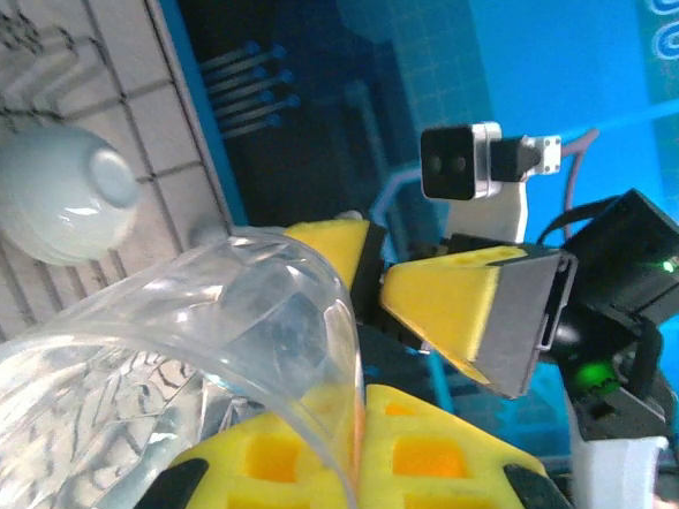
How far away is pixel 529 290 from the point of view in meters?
0.167

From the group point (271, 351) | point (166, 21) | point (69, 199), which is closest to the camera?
point (271, 351)

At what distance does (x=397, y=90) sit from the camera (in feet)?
2.107

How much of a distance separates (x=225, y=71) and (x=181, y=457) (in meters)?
0.719

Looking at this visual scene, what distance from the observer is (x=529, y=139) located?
22.5cm

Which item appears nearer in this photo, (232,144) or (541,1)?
(541,1)

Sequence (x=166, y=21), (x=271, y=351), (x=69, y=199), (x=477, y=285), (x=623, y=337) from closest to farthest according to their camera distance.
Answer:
(x=271, y=351), (x=477, y=285), (x=623, y=337), (x=69, y=199), (x=166, y=21)

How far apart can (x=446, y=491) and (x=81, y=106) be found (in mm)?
513

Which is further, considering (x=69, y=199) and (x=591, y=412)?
(x=69, y=199)

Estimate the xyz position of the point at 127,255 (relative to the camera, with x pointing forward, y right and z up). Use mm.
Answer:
(473, -222, -1)

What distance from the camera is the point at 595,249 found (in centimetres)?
25.4

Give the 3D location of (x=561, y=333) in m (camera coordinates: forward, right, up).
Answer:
(0.278, 0.139, -0.049)

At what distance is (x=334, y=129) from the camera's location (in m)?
0.679

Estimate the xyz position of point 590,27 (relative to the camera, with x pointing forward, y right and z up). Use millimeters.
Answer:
(561, 323, 293)

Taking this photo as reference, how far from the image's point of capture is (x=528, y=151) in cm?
22.6

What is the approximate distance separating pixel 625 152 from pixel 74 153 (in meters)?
0.641

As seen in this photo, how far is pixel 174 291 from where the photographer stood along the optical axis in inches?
3.16

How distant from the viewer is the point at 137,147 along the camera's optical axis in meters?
0.520

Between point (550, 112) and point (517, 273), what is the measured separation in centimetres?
53.3

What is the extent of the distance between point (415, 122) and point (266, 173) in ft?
0.812

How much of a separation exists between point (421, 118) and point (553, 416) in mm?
528

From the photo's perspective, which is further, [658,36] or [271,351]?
[658,36]

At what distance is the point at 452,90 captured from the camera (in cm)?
62.4
